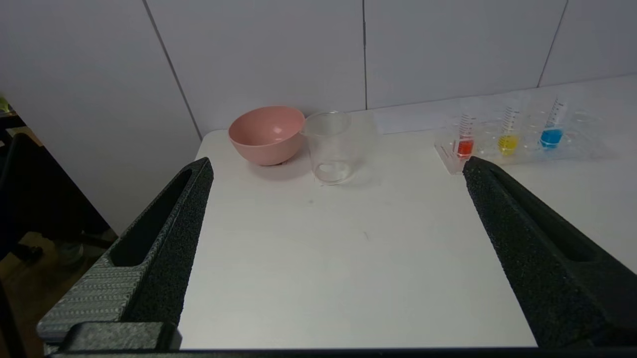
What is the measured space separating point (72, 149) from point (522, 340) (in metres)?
0.988

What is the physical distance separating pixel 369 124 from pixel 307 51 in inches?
7.70

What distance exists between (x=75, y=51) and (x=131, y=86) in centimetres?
11.1

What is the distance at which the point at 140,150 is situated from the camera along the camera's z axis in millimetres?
813

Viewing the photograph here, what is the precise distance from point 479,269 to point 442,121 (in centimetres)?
33.5

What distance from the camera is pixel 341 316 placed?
38.9cm

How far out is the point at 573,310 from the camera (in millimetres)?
69

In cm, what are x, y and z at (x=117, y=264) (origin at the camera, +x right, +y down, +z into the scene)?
(-4.6, 2.1, 7.4)

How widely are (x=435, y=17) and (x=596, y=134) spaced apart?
35.9 centimetres

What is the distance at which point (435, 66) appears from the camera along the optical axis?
2.259 feet

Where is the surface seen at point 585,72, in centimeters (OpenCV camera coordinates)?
(60.2, -23.1, 70.7)

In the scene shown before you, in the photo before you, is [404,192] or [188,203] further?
[404,192]

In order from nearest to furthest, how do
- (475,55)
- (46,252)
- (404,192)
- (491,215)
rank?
(491,215), (404,192), (475,55), (46,252)

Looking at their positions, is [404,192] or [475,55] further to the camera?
[475,55]

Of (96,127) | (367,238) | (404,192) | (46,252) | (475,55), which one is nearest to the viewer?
(367,238)

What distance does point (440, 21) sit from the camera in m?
0.628

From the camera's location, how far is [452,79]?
0.711m

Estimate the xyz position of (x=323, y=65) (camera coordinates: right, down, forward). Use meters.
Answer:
(0.017, -0.234, 0.678)

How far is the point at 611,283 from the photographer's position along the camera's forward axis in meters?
0.067

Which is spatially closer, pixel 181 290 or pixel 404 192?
pixel 181 290

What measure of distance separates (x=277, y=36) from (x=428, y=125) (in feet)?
1.142

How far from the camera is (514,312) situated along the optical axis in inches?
14.40

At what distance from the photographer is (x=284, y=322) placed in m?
0.392
